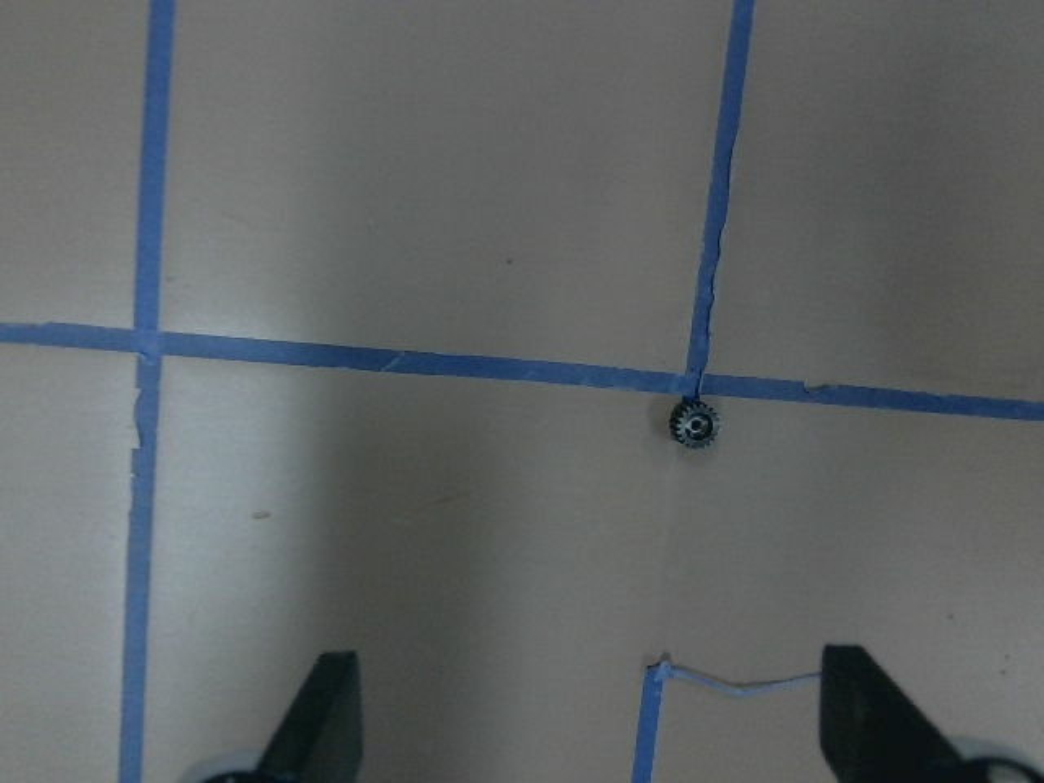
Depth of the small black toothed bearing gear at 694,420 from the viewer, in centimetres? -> It's about 35.3 centimetres away.
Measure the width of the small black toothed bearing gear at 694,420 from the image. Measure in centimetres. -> Approximately 2.3 centimetres.
